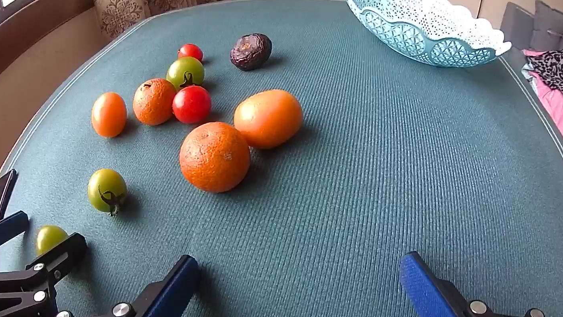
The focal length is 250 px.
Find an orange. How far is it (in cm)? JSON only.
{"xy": [213, 154], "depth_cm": 11.5}
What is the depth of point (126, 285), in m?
0.103
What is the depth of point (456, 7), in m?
0.239
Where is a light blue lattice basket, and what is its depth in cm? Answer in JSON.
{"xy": [431, 42], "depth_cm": 16.9}
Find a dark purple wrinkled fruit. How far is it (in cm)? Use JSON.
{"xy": [249, 53], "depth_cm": 19.9}
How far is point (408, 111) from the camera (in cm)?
17.4
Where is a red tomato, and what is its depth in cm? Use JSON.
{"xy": [191, 104], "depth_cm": 15.6}
